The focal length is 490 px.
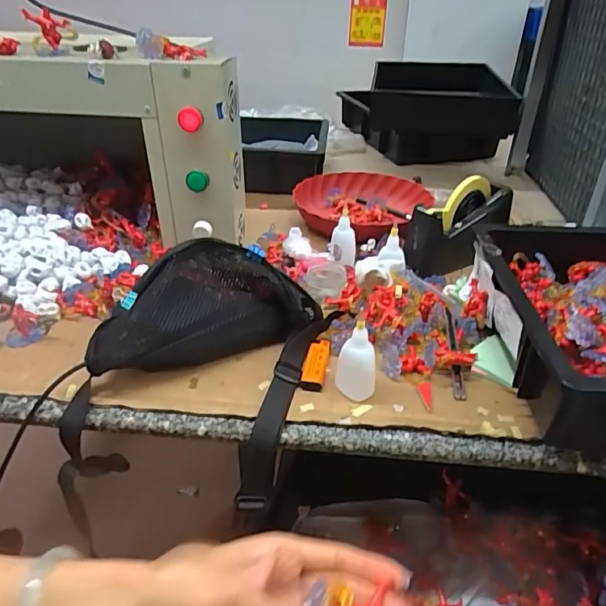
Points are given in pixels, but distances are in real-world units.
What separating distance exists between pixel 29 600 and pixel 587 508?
643 mm

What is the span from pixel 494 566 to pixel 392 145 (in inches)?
39.62

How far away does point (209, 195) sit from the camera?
0.69 m

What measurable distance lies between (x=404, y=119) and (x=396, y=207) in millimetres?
380

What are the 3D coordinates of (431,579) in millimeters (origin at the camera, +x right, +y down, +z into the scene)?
(161, 347, 599)

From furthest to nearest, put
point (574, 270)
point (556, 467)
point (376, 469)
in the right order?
point (376, 469)
point (574, 270)
point (556, 467)

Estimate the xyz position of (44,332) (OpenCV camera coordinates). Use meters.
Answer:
(-0.327, 0.038, 0.624)

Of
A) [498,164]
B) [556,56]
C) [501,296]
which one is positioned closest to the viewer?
[501,296]

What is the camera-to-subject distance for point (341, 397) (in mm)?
514

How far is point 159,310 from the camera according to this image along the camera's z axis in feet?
1.76

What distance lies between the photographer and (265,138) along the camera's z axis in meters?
1.29

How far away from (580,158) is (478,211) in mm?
272

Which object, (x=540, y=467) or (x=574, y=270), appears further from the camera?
(x=574, y=270)

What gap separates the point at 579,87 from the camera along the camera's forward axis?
910mm

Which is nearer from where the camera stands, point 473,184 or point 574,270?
point 574,270

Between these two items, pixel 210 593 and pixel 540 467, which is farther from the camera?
pixel 540 467

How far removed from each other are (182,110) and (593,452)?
23.80 inches

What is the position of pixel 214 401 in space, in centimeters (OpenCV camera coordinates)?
(-9.2, 10.4, 51.0)

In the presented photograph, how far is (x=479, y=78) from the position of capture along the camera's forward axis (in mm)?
1469

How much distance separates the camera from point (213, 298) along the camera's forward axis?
0.56m

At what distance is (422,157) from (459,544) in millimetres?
991

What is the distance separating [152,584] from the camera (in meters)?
0.28

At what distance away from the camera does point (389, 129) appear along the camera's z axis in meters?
1.27
